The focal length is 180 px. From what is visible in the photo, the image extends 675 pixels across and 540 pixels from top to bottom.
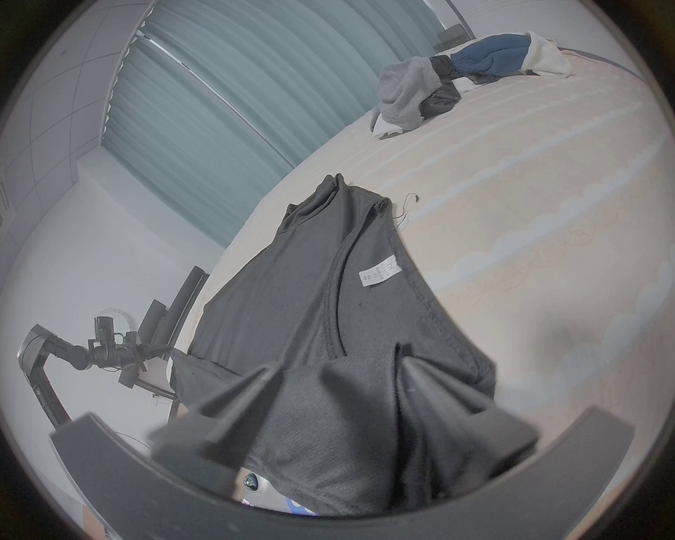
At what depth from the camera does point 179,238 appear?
1.841 meters

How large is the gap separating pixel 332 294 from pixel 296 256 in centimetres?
11.7

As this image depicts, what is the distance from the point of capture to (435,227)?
13.2 centimetres

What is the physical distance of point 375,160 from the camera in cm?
28.7

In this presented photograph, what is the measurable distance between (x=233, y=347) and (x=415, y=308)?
24.4 centimetres

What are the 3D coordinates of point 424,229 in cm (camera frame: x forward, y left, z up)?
(13.8, -7.2, 3.3)

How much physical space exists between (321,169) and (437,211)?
1.628 feet

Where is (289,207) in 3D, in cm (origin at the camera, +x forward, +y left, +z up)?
(38.7, 10.7, 14.0)

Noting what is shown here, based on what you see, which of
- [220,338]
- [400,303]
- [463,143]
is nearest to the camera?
[400,303]

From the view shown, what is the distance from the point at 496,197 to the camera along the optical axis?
0.342 feet

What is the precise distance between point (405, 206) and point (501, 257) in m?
0.105

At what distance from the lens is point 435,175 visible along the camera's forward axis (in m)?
0.165

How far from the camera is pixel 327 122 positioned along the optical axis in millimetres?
1176

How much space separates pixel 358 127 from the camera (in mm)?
694

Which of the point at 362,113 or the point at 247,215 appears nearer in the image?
the point at 362,113

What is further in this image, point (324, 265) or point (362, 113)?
point (362, 113)

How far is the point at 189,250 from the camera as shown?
6.360ft

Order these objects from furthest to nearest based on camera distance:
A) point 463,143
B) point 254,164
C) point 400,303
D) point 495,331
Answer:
point 254,164, point 463,143, point 400,303, point 495,331

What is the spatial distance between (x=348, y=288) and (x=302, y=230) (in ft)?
0.584

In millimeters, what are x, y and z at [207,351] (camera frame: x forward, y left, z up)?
(289, 251, -157)

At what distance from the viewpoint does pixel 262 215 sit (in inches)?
30.53

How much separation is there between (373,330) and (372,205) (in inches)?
5.10

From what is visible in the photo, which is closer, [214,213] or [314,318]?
[314,318]
